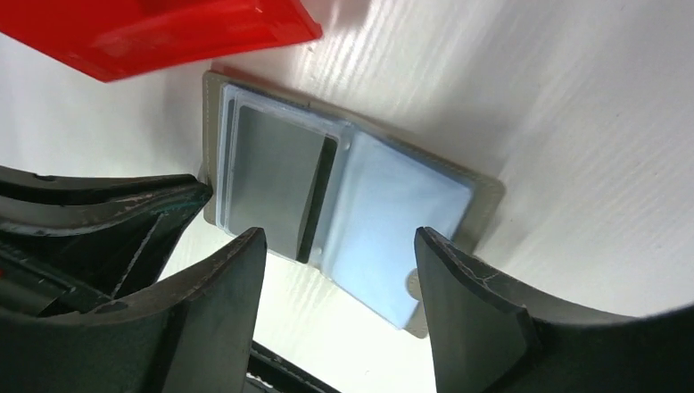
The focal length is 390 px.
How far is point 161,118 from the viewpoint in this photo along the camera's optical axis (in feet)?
0.747

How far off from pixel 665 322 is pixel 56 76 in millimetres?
306

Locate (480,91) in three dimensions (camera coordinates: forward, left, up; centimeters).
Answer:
(16.5, -5.7, 4.5)

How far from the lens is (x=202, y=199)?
22.7 centimetres

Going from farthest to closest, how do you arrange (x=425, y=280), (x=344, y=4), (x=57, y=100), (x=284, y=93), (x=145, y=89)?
1. (x=57, y=100)
2. (x=145, y=89)
3. (x=284, y=93)
4. (x=344, y=4)
5. (x=425, y=280)

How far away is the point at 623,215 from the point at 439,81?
0.101m

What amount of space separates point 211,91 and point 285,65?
1.86 inches

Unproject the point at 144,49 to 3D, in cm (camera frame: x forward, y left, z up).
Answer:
(16.4, 8.8, 6.4)

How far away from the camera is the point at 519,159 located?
0.568 ft

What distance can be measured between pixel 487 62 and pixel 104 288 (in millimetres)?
202

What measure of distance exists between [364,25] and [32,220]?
150 millimetres

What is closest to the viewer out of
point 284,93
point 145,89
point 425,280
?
point 425,280

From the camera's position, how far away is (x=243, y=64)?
7.64 inches

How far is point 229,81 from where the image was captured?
0.199 meters

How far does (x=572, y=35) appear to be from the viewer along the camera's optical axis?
145 mm

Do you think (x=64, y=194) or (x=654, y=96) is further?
(x=64, y=194)

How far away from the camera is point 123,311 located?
0.071 m

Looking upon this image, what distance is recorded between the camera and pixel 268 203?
223 millimetres

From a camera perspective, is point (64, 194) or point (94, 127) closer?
point (64, 194)

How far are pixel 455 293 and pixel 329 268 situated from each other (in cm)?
14.4

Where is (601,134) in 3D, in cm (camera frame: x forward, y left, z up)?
(15.8, -10.5, 2.6)

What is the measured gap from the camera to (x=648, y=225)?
6.65 inches

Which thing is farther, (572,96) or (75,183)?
(75,183)
